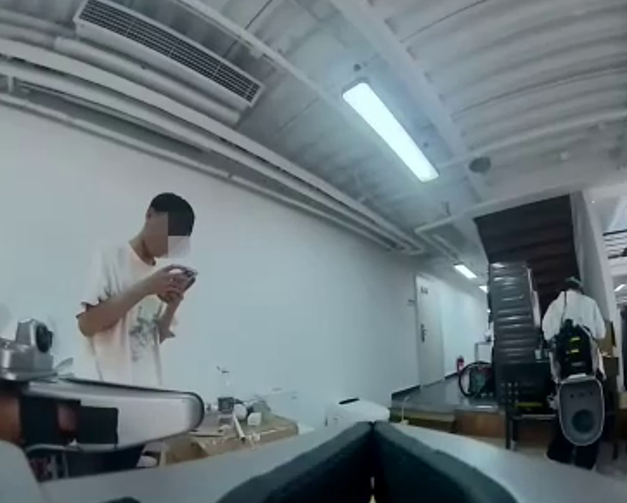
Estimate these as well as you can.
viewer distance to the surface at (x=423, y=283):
14.3ft.
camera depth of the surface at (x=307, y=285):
8.5ft.
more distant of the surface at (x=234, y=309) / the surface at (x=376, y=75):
The surface at (x=234, y=309).
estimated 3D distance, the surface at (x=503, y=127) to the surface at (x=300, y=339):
8.6ft.
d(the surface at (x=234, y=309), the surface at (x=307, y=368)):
2.9ft.
